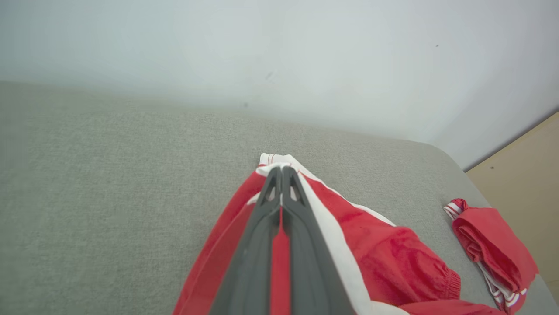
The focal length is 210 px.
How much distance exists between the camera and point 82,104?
25.4 cm

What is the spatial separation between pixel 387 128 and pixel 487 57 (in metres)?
0.32

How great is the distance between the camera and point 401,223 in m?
0.30

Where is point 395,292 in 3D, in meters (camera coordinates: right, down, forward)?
(0.125, 0.149, 0.217)

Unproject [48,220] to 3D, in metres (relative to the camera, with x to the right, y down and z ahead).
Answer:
(-0.184, 0.056, 0.162)

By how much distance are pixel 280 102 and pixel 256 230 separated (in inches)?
18.89

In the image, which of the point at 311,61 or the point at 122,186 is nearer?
the point at 122,186

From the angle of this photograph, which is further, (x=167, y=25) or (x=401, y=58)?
(x=401, y=58)

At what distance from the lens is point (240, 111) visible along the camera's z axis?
0.52 meters

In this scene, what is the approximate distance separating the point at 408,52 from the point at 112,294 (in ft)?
2.12

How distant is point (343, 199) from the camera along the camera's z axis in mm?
272

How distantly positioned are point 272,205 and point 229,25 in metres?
0.39

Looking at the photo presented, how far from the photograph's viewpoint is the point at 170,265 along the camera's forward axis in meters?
0.17

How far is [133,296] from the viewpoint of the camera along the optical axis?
152 mm

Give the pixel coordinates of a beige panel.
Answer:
(524,152)

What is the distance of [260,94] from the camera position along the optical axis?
0.50 metres

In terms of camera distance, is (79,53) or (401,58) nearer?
(79,53)

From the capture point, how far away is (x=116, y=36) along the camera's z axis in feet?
1.15
